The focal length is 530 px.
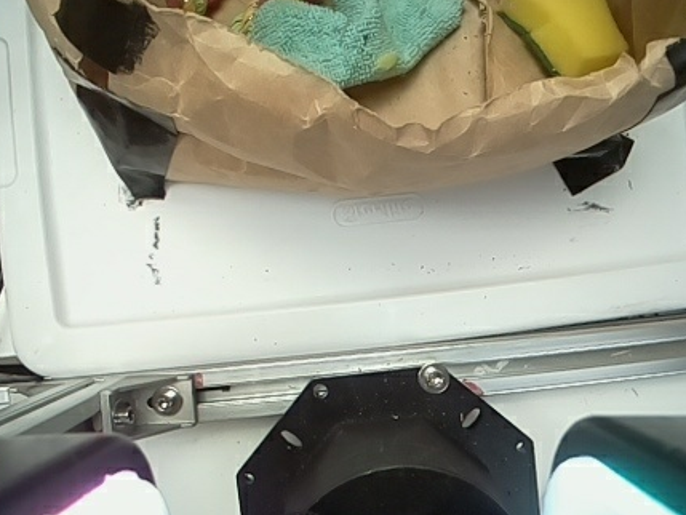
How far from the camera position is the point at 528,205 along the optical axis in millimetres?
300

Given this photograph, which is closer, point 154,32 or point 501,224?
point 154,32

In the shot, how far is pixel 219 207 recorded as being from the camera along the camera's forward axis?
0.994 ft

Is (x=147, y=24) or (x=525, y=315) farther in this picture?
(x=525, y=315)

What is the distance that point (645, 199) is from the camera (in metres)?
0.300

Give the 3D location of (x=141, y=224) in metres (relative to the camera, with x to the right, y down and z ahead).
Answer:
(-0.117, -0.019, 0.304)

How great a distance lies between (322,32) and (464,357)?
18.7 centimetres

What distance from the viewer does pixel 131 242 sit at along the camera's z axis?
0.304 metres

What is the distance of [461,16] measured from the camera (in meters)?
0.291

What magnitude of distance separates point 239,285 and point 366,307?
0.243 ft

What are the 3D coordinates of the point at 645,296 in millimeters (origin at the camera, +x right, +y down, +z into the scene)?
(172, 22, 294)

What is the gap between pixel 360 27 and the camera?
26.1 cm

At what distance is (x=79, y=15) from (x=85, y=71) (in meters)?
0.018

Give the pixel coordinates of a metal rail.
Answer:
(650, 346)

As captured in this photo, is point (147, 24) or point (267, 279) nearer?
point (147, 24)

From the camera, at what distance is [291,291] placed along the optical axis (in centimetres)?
30.0

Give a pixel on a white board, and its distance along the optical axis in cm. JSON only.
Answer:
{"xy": [379, 258], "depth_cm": 29.9}

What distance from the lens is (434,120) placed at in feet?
0.964

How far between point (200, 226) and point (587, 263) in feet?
0.728
